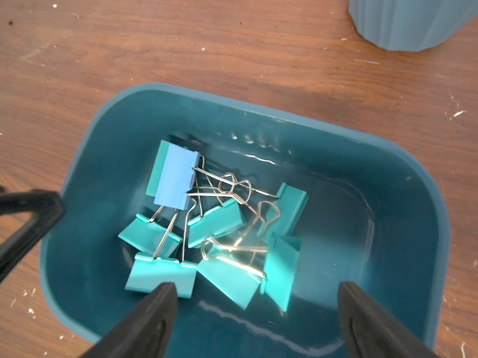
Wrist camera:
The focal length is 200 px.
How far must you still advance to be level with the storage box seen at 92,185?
0.086 meters
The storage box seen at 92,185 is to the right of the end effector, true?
no
